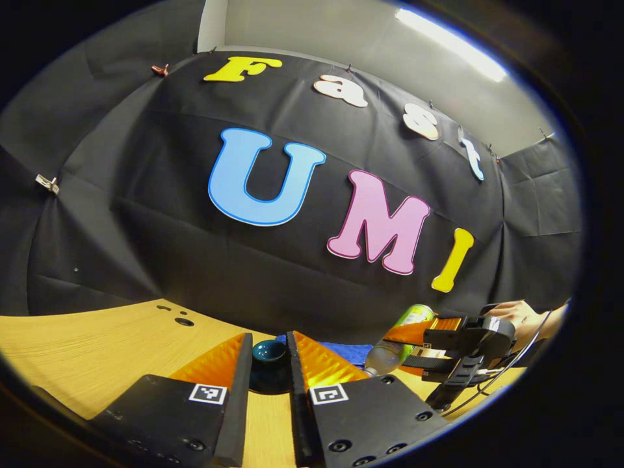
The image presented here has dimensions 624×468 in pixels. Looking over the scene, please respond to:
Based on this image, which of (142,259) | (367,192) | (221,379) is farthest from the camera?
(367,192)

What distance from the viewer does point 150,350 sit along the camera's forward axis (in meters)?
0.233

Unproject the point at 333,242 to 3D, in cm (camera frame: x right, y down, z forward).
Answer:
(6.7, 2.8, 65.8)

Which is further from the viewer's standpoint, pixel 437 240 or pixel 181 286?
pixel 437 240

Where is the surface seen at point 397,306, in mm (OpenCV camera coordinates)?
(334, 301, 705)

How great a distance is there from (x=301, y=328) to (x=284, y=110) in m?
0.888

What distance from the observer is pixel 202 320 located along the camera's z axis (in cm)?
52.5

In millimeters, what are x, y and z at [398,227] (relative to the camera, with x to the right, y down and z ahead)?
(322, -27, 729)

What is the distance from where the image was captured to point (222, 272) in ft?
1.908

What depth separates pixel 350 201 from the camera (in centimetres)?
69.0

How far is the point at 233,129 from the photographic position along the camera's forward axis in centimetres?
58.2

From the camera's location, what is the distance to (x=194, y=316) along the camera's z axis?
0.527 metres

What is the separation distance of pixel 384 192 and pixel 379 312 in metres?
0.493

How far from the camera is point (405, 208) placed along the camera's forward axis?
0.751 metres

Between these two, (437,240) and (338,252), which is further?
(437,240)

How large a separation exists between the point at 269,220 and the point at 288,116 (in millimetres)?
462

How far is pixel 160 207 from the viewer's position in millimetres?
505

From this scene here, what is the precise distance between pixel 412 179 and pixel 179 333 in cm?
99.7

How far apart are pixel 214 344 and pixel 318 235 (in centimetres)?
45.6

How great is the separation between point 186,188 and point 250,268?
1.113 ft

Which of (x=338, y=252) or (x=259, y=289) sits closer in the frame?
(x=259, y=289)

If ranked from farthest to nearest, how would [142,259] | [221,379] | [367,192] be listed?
[367,192]
[142,259]
[221,379]

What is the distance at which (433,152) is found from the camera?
2.839 feet
